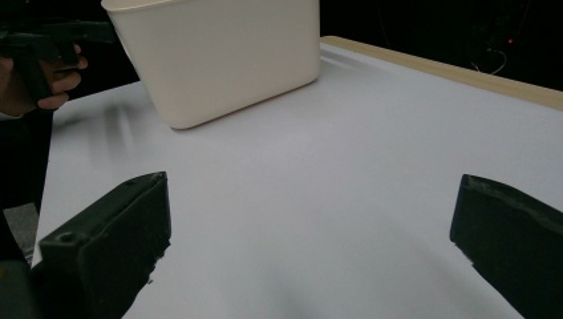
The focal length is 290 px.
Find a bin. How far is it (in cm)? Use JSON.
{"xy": [219, 60], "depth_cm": 34.3}
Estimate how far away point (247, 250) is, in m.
0.214
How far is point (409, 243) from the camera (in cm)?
19.9
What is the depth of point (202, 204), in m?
0.262
